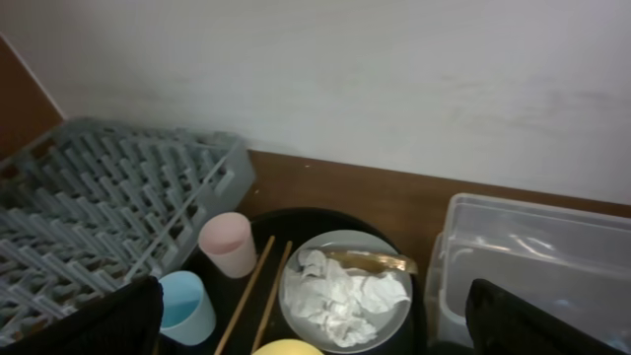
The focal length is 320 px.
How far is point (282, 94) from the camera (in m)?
0.619
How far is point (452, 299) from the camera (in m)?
0.431
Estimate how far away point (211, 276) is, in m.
0.512
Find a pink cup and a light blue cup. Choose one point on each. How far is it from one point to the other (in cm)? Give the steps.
Pink cup: pixel (227, 242), depth: about 48.8 cm
Light blue cup: pixel (187, 325), depth: about 38.3 cm
Gap across the image: about 8.2 cm
Depth gap = 48.8 - 38.3 = 10.5 cm
Total distance = sqrt(gap across the image^2 + depth gap^2) = sqrt(8.2^2 + 10.5^2) = 13.3 cm
